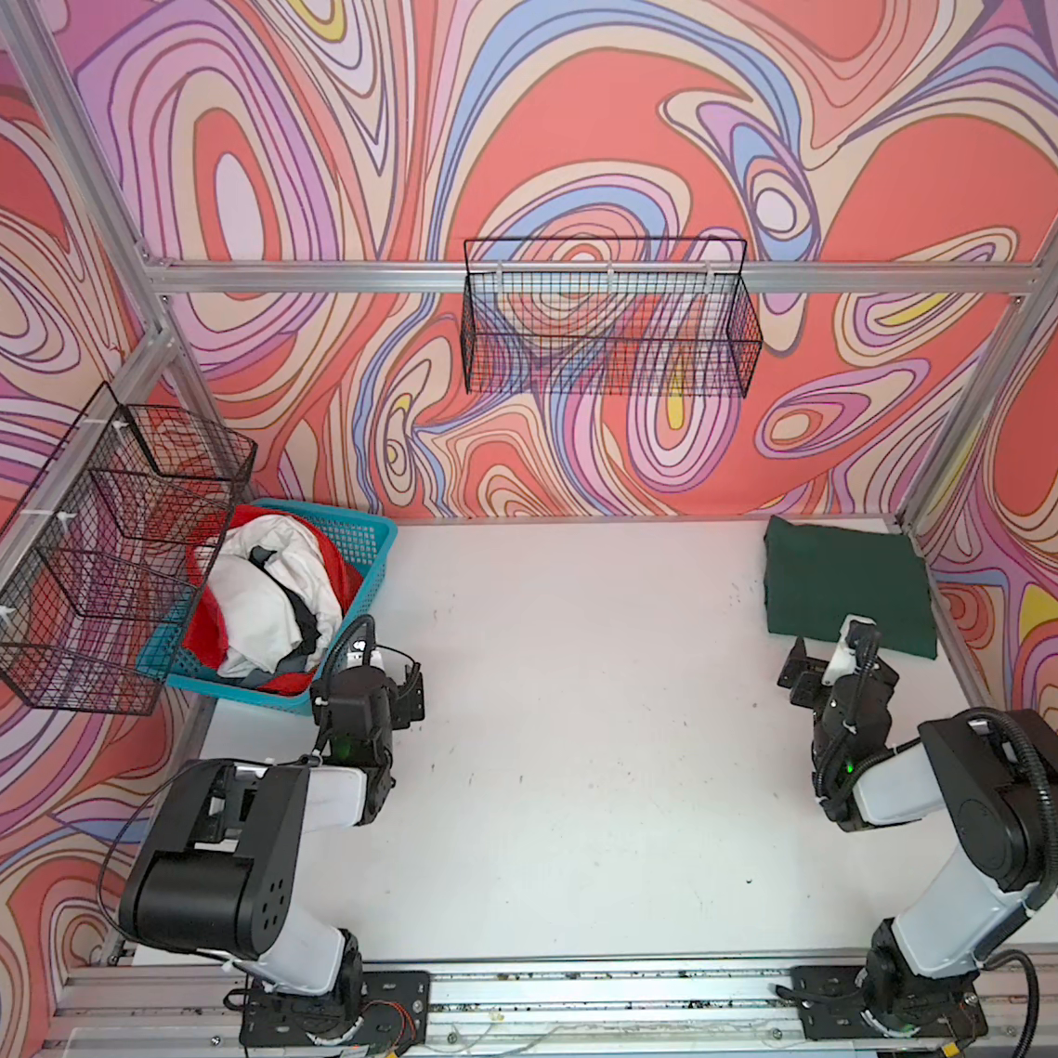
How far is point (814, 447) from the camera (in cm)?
117.7
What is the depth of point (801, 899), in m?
0.829
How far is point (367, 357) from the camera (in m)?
1.044
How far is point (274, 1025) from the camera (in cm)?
73.2
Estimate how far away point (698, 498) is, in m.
1.266
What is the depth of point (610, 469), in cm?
122.3
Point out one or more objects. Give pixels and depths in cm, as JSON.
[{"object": "aluminium mounting rail", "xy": [618, 1040], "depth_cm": 73.3}]
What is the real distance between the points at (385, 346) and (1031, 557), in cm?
99.1
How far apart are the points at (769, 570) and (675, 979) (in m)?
0.646
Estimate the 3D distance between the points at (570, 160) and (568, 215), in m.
0.064
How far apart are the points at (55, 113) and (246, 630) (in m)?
0.628
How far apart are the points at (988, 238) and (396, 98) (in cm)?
78.6
